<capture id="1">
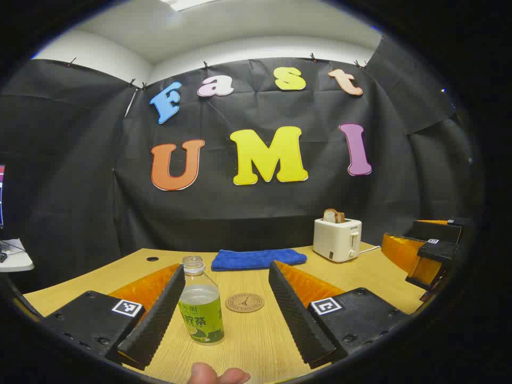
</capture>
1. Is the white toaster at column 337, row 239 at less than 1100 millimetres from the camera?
Yes.
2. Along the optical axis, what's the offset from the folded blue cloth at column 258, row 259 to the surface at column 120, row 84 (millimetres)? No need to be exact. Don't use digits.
One hundred forty-four millimetres.
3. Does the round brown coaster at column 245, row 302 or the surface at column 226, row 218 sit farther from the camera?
The surface at column 226, row 218.
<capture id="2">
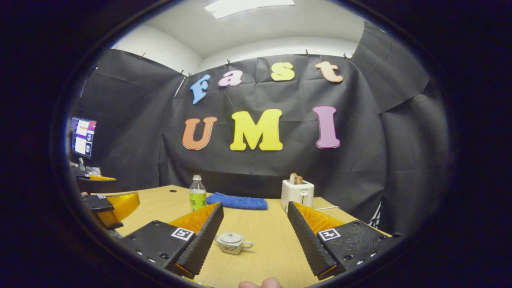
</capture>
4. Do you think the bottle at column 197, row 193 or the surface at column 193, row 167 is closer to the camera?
The bottle at column 197, row 193.
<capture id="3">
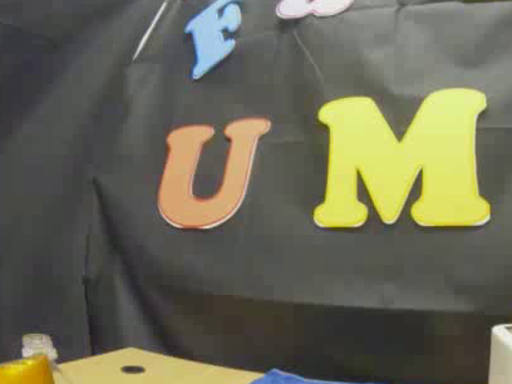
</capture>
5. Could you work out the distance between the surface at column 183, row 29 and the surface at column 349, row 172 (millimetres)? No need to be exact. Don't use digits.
Nine hundred millimetres.
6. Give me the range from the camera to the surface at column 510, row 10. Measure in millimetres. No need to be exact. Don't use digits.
Six hundred seventy-eight millimetres.
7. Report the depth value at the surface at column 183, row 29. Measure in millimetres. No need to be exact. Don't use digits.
One thousand two hundred seventy-seven millimetres.
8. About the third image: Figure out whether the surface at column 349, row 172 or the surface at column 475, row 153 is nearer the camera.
The surface at column 475, row 153.
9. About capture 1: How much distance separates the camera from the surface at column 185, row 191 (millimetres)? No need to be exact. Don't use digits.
Seven hundred sixteen millimetres.
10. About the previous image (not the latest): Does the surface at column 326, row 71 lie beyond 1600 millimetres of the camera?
No.
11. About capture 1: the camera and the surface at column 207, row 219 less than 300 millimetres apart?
No.
